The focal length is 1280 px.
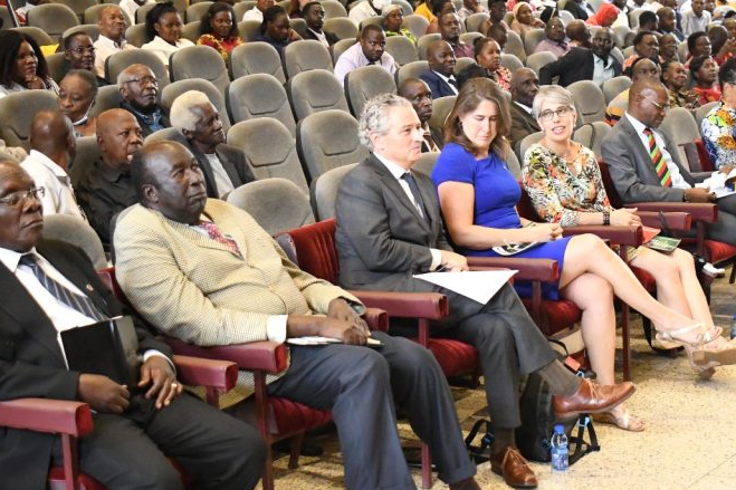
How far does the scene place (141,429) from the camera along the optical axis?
10.1ft

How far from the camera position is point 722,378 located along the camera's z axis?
493 centimetres

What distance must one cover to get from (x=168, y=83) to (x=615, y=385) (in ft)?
13.7

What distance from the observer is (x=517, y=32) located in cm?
1162

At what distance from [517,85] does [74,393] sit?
16.4 feet

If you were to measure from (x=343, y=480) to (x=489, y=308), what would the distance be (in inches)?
28.2

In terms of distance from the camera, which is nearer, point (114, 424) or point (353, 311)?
point (114, 424)

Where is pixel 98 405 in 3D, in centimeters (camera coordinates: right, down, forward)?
(-62, 37, 297)

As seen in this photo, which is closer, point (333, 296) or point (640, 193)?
point (333, 296)

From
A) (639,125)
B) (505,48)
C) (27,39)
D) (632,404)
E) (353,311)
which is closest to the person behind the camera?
(353,311)

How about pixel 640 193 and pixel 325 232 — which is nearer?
pixel 325 232

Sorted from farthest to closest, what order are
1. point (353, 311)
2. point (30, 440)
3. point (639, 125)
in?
point (639, 125) → point (353, 311) → point (30, 440)

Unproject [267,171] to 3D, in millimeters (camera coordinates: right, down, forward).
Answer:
(-468, -344, 5982)

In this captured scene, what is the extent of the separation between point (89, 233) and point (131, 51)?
3.73 meters

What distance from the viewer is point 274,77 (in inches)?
286

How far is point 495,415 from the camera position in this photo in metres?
3.90

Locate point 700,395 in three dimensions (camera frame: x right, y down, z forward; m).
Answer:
(1.25, 0.56, 4.72)

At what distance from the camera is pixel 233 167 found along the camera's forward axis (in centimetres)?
540

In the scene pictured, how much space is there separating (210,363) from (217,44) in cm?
593

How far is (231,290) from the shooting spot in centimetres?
352

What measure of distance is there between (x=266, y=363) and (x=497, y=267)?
1.33 m

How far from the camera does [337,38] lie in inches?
395

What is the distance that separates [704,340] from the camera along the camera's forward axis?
15.3 ft
